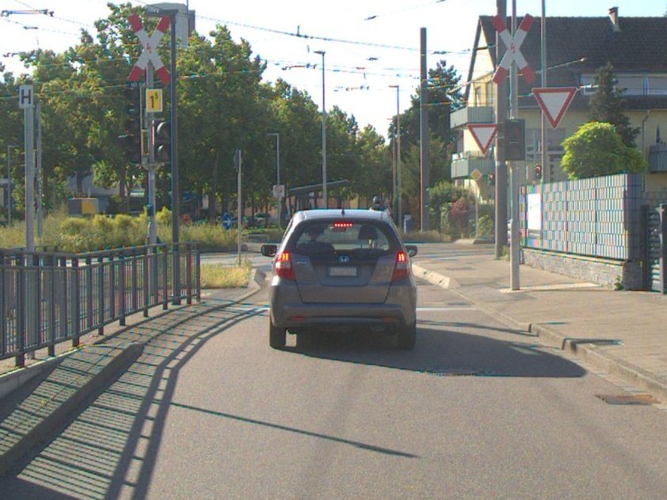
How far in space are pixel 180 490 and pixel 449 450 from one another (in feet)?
6.85

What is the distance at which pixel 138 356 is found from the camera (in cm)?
1354

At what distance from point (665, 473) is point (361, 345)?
722 centimetres

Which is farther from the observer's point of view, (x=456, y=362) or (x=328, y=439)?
(x=456, y=362)

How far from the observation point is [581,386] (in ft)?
37.9

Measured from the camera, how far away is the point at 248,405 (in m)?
10.3

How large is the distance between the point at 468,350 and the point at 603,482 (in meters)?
6.95

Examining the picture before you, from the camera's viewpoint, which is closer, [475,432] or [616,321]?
[475,432]

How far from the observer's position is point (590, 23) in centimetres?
7233

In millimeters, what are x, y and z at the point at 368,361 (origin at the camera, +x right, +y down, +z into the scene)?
(362, 1103, 13209)

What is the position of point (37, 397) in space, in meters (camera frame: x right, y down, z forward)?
(-2.27, 1.07, 9.81)

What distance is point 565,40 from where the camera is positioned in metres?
70.9

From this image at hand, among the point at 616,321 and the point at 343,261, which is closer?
the point at 343,261

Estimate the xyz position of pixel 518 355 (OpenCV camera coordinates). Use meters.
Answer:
(2.02, 1.09, 13.98)

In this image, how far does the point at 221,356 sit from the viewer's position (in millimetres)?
13761

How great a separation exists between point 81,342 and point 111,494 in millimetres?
7140

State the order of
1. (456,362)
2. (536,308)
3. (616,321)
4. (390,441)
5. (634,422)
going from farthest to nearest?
(536,308) > (616,321) > (456,362) > (634,422) > (390,441)

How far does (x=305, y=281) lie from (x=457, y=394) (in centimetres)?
320

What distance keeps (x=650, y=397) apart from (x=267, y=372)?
141 inches

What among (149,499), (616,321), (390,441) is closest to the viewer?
(149,499)

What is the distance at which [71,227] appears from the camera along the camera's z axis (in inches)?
1698

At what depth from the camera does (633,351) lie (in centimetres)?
1317

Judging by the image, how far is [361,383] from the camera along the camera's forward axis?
11598 millimetres
